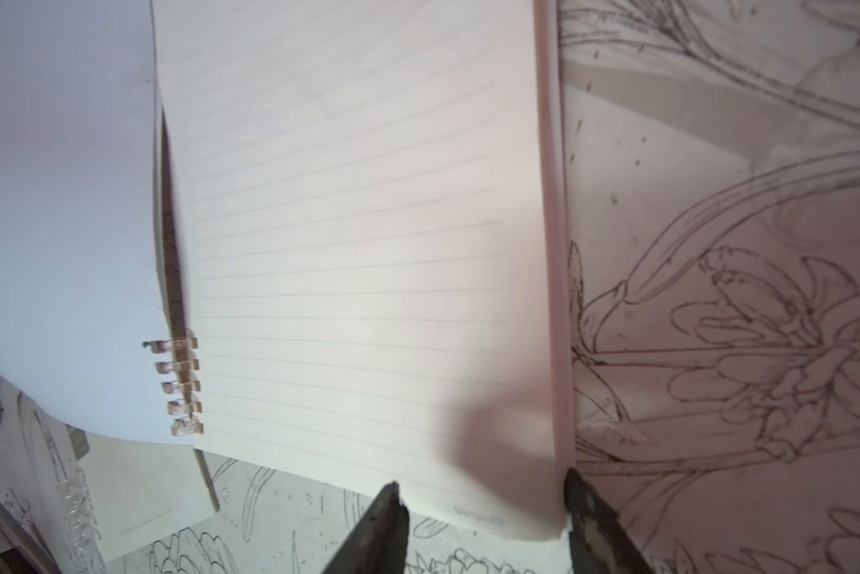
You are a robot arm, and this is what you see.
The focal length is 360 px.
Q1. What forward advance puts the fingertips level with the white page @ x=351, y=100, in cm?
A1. 6.2 cm

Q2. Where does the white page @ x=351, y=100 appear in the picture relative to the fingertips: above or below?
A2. Above

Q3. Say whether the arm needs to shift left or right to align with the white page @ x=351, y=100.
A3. Left

